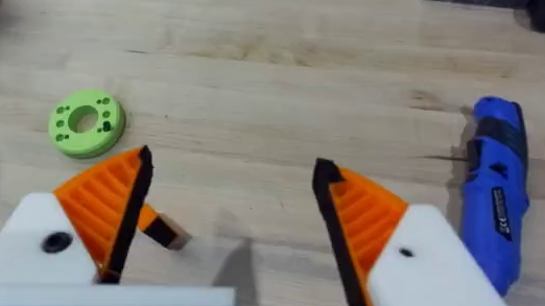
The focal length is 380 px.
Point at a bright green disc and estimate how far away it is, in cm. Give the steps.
Position in the image: (86, 124)
Opposite edges: (57, 148), (116, 99)
Apparent span = √((116 - 57)² + (148 - 99)²) = 77 px
Real span ≈ 8.9 cm
Distance = focal length · real span / apparent span = 380 · 8.9 / 77 = 43.9 cm
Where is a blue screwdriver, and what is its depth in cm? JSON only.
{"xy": [498, 189], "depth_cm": 35.2}
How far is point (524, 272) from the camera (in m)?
0.36
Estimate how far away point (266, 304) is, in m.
0.37
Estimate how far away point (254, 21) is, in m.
0.52
